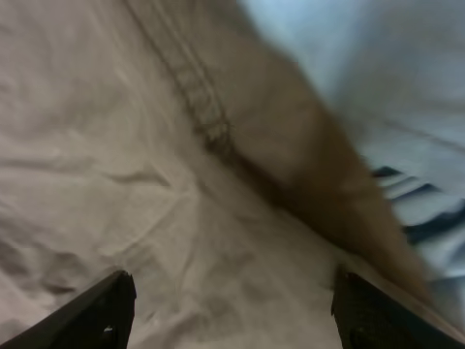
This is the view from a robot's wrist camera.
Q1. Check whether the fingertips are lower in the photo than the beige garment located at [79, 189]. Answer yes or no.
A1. Yes.

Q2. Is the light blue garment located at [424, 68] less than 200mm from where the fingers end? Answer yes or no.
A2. Yes

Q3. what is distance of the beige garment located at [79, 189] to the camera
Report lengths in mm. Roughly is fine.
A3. Approximately 216mm.

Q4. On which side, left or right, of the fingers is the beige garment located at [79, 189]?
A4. Easy: left.

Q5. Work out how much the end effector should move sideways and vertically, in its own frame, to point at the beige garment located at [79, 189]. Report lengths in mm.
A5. It's 107mm left and 29mm down.

